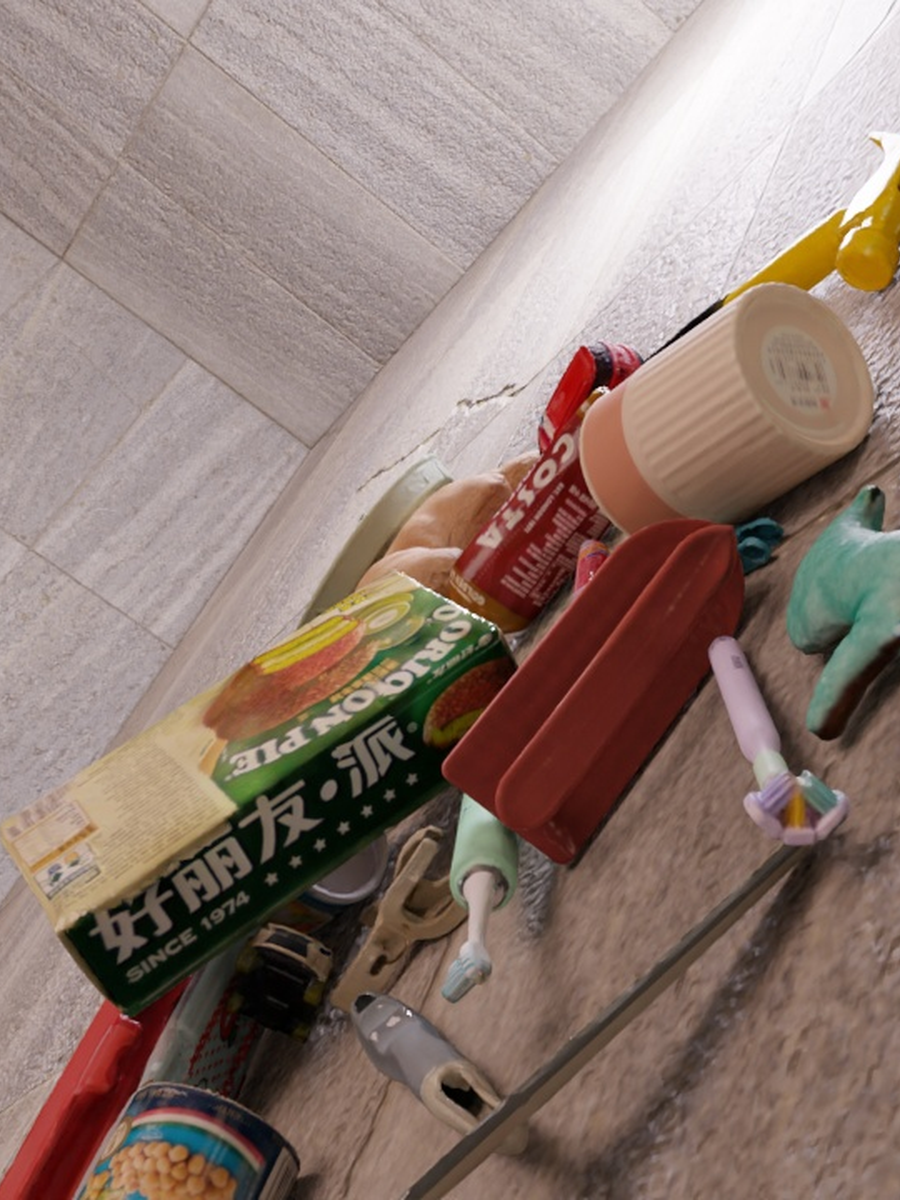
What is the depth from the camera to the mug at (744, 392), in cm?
67.0
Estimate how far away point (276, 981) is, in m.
0.693
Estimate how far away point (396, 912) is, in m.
0.666
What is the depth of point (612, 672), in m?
0.568
